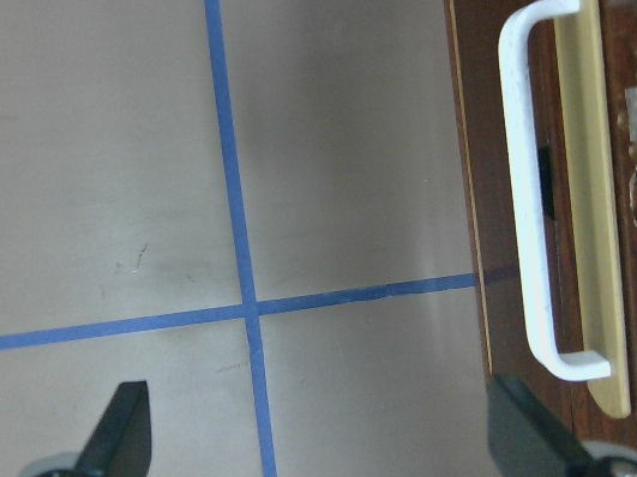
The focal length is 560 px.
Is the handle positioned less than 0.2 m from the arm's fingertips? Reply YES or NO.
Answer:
YES
